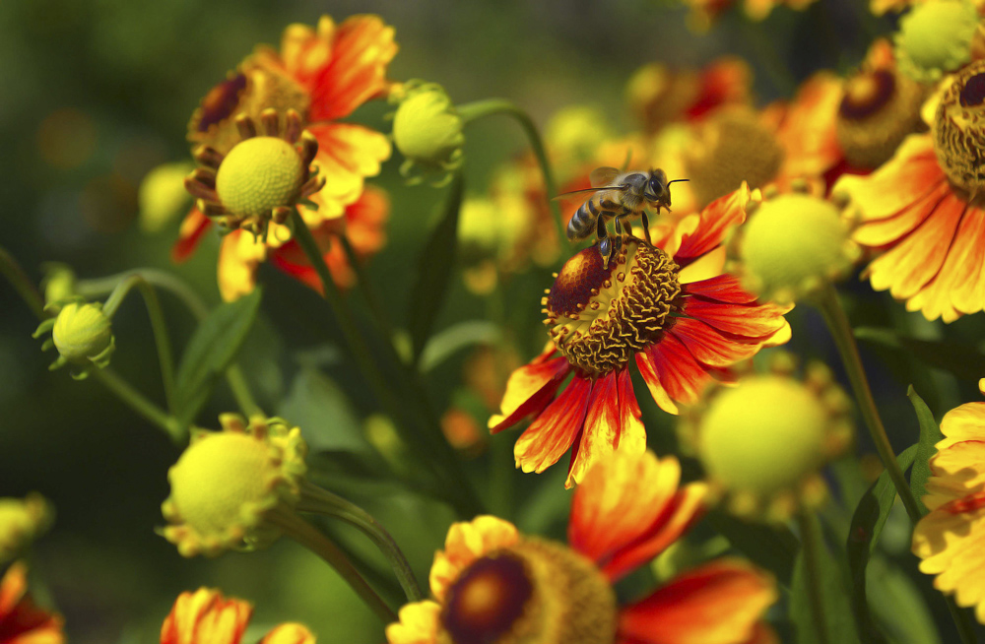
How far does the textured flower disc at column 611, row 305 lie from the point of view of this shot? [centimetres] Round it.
I'd estimate 14 centimetres.
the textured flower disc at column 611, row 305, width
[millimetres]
Best guess: 18 millimetres.
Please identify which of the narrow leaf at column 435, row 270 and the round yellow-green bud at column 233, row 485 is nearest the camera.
The round yellow-green bud, I think.
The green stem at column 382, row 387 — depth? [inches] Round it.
About 6 inches.
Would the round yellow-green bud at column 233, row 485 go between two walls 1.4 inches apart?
yes
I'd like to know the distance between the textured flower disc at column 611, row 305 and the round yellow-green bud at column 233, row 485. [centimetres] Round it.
My estimate is 5 centimetres.
